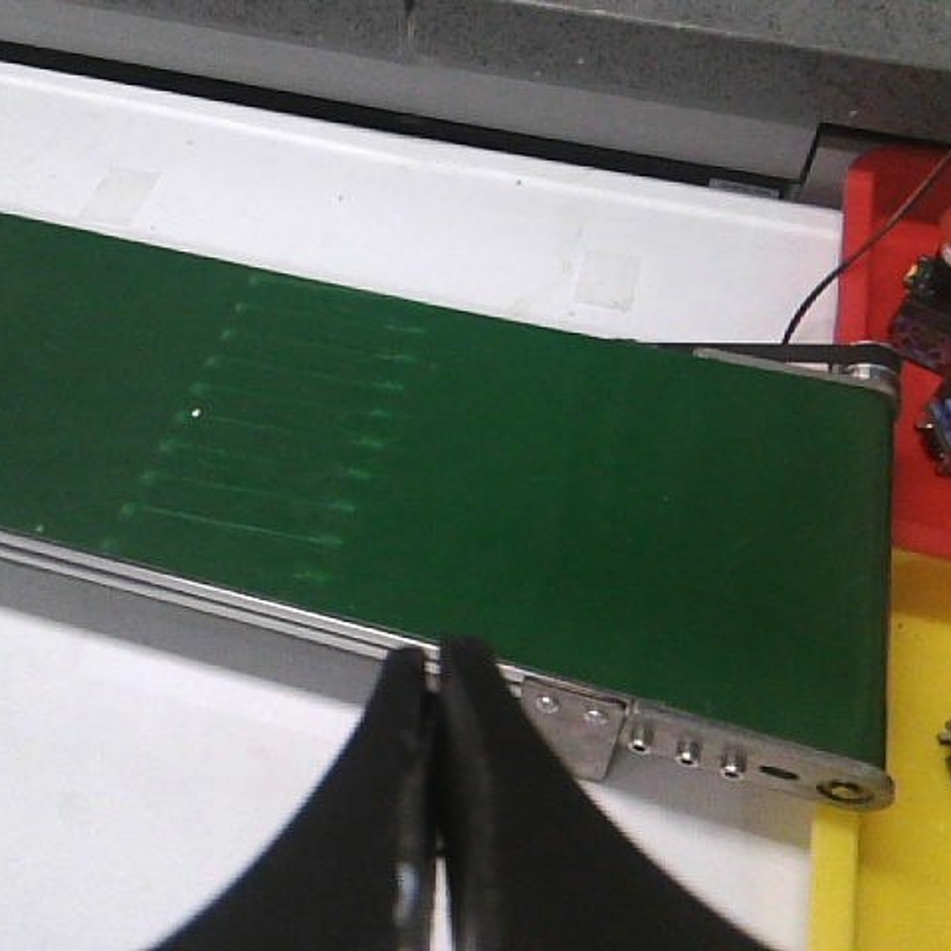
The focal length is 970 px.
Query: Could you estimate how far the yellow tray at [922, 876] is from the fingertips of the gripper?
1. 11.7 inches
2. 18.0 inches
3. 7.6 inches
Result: 1.
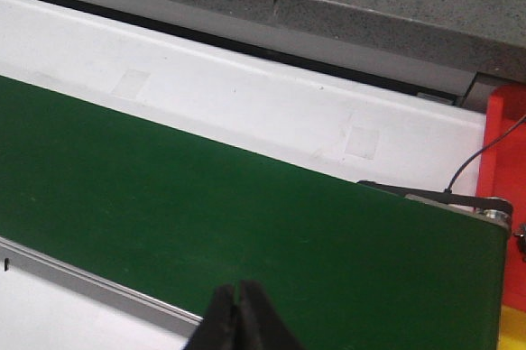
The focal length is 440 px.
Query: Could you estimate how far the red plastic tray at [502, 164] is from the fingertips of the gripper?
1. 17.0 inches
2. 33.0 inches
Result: 1.
